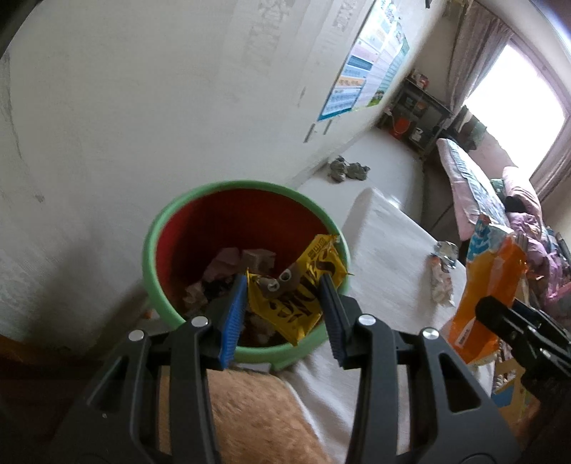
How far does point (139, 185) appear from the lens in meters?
0.286

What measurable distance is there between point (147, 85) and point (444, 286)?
554mm

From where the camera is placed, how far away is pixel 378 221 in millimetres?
396

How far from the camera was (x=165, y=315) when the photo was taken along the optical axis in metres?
0.162

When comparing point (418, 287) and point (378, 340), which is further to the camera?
point (418, 287)

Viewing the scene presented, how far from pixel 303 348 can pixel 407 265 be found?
10.55 inches

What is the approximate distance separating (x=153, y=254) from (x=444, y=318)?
1.566 ft

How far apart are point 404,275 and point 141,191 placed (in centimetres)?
46.8

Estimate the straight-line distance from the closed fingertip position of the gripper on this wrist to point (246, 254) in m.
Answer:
0.247

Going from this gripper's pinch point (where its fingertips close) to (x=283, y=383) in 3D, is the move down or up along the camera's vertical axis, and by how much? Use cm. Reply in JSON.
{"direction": "down", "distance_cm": 12.8}

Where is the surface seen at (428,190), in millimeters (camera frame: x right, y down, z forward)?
(1132, -267, 1443)

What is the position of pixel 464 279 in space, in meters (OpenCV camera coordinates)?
(0.448, 0.139, 0.397)

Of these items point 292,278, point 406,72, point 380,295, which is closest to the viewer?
point 292,278

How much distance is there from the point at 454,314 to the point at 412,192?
4.707ft

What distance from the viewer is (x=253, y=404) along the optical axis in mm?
115

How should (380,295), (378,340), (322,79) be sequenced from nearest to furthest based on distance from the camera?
(378,340) < (380,295) < (322,79)

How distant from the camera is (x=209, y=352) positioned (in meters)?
0.065

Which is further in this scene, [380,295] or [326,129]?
[326,129]

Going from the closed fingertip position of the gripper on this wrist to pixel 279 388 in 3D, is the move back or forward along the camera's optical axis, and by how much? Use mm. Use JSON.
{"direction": "forward", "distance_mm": 30}

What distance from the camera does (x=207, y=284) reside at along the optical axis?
0.378 meters

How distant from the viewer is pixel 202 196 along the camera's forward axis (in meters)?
0.287

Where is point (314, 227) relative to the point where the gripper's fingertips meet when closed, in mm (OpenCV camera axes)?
(43, -30, 185)

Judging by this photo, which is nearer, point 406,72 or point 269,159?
point 269,159

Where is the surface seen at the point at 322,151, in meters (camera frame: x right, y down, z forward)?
(0.193, -0.373, 1.072)

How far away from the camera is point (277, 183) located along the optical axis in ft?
2.719

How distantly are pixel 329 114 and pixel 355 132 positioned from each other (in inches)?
33.01

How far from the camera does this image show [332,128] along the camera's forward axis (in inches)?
36.97
